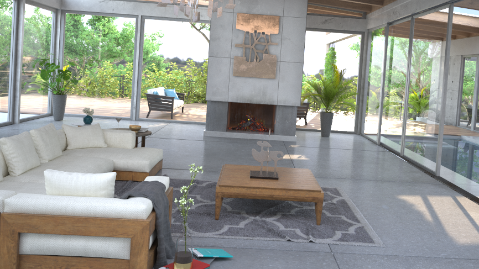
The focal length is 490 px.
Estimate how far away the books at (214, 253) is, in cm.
380.5
